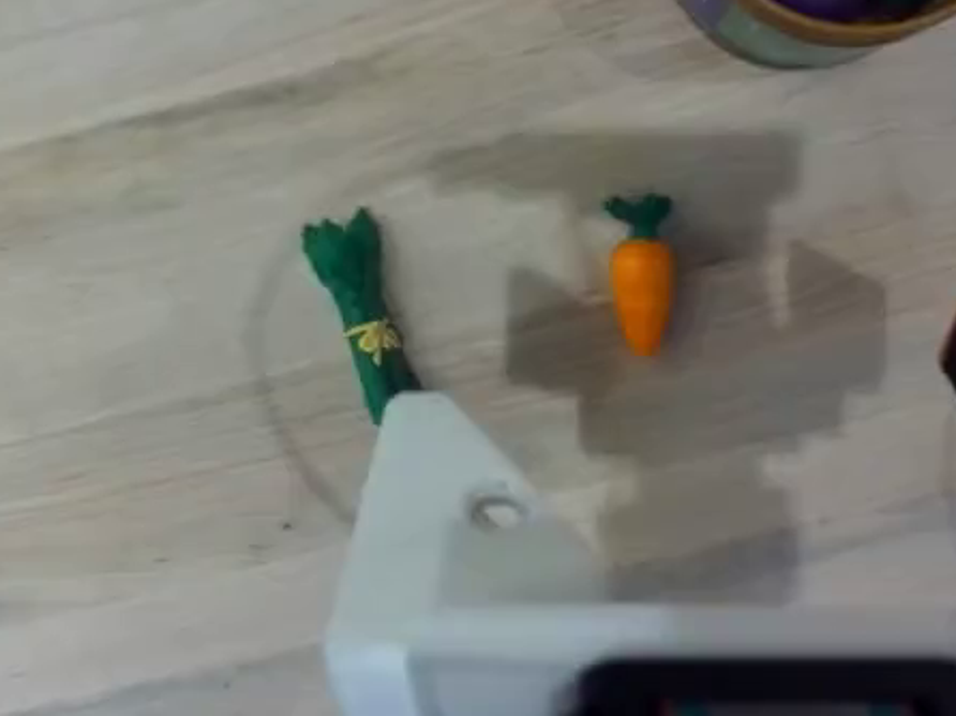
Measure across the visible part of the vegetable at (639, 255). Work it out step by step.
True span ≈ 7.6 cm
Endpoints: (637, 196), (643, 354)
Span in the image = √((643 - 637)² + (354 - 196)²) = 158 px
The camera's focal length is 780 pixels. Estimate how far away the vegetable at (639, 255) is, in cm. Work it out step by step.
Distance = focal length × true span / span in the image = 780 × 7.6 / 158 = 37.5 cm
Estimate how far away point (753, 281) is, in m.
0.39
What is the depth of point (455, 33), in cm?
38.8
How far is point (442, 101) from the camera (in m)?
0.39
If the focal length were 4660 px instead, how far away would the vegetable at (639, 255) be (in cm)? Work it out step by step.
Distance = focal length × true span / span in the image = 4660 × 7.6 / 158 = 224.2 cm
